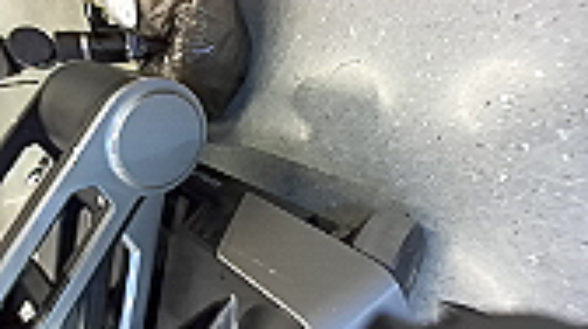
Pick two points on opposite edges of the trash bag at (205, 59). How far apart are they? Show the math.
Physical span ≈ 14.8 cm
Edges: (155, 59), (246, 59)
Span in pixels = 246 − 155 = 91 px
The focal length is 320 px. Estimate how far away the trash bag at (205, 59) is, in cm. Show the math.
Depth = focal length × physical span ÷ span in pixels = 320 × 14.8 ÷ 91 = 52.0 cm
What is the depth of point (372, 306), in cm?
29.2
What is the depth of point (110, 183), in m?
0.30
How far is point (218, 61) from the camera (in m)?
0.53
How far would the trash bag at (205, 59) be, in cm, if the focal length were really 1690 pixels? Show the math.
Depth = focal length × physical span ÷ span in pixels = 1690 × 14.8 ÷ 91 = 274.9 cm
